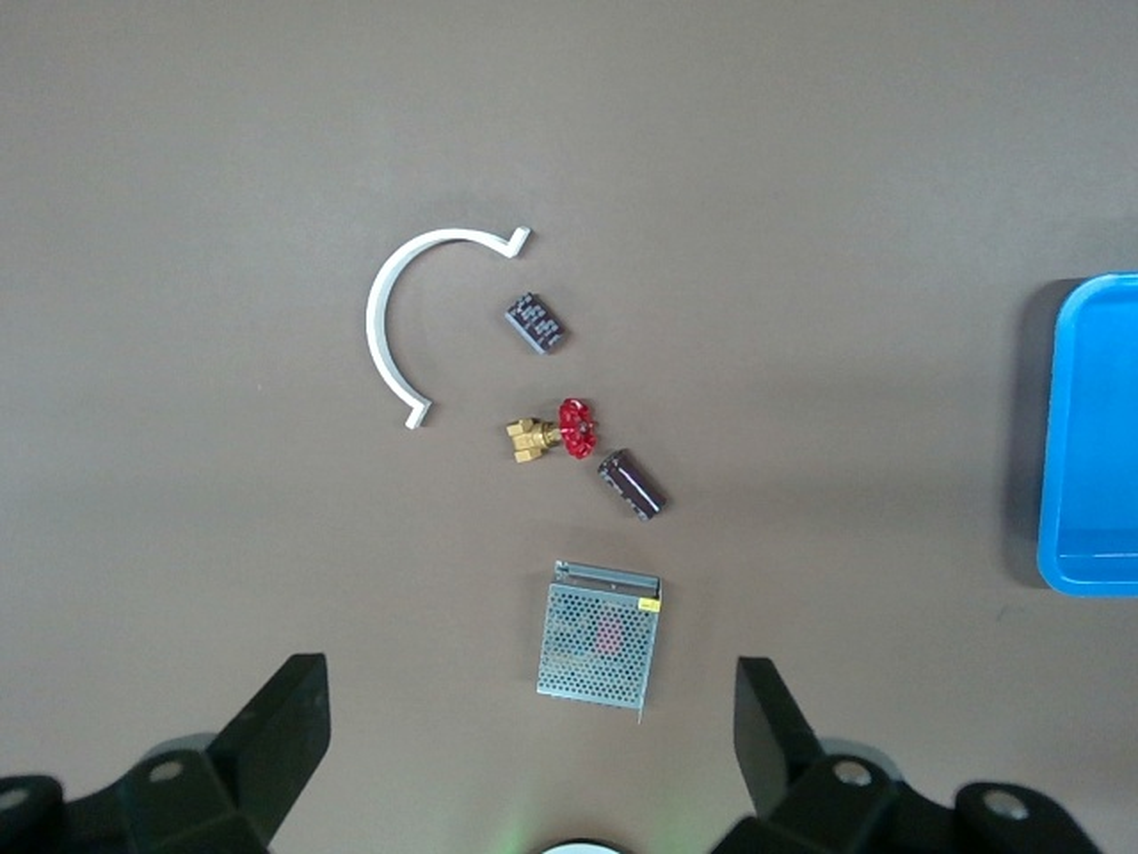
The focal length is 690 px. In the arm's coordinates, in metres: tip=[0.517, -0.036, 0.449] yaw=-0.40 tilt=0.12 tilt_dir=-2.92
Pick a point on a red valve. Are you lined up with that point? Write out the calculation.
Red valve: pixel (578, 431)
Where the gripper would land: (613, 423)
Offset right in the picture ≈ -0.027 m
Offset up in the picture ≈ -0.001 m
Picture right, in the arm's axes = (cos(yaw), sin(yaw)) = (cos(-0.40), sin(-0.40)) = (0.921, -0.389)
Picture up, in the arm's axes = (-sin(yaw), cos(yaw)) = (0.389, 0.921)
Move = offset right · picture right + offset up · picture up = -0.027 · (0.921, -0.389) + (-0.001) · (0.389, 0.921) = (-0.025, 0.010) m
New position = tip + move = (0.517, -0.036) + (-0.025, 0.010) = (0.492, -0.026) m
Distance to move = √((-0.025)² + 0.010²) = 0.027 m
Lined up (within 0.02 m)? 0.027 ≥ 0.02, so no
